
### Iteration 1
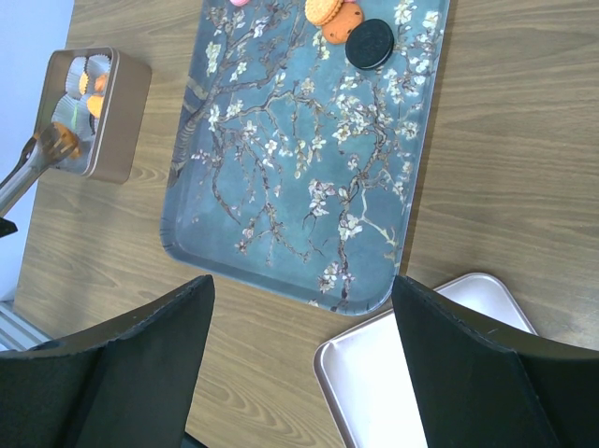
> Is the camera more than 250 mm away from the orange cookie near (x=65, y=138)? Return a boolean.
True
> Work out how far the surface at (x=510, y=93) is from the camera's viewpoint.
294 mm.
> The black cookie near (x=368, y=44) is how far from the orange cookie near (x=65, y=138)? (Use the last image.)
466 mm.
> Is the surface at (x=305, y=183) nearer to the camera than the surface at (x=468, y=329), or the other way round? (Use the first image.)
The surface at (x=468, y=329).

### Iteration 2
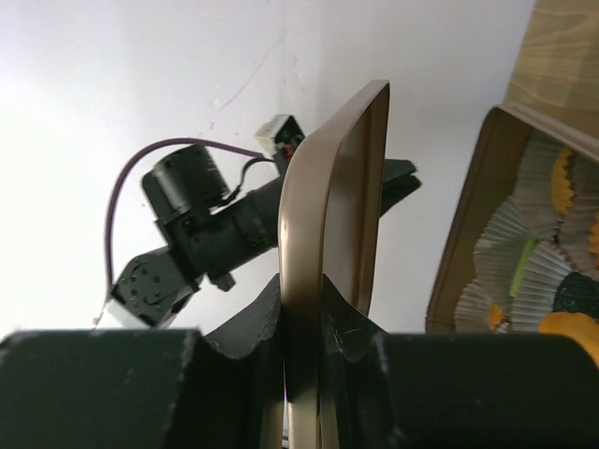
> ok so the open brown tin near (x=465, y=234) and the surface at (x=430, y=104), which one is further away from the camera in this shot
The surface at (x=430, y=104).
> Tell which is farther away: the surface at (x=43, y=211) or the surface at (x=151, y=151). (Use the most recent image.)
The surface at (x=43, y=211).
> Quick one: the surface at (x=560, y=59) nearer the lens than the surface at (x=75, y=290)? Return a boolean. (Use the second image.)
True
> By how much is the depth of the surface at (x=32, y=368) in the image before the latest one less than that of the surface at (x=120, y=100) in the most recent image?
444 mm.
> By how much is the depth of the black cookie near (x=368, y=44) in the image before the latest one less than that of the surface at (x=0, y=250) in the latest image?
316 mm.
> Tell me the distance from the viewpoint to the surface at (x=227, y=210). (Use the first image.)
426 mm.
